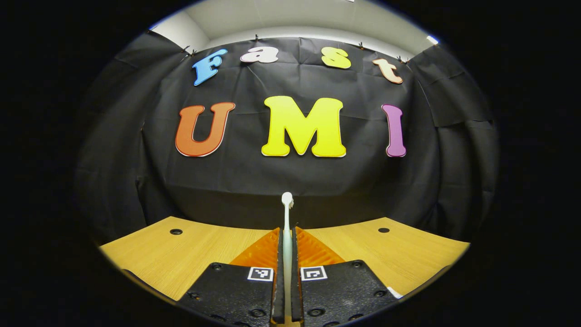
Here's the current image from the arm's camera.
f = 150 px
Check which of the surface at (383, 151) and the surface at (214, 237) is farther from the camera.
the surface at (383, 151)

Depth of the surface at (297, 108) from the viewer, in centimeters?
around 56.9 cm

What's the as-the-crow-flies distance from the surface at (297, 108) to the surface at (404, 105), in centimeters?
around 66.0 cm

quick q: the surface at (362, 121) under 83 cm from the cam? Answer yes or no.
yes

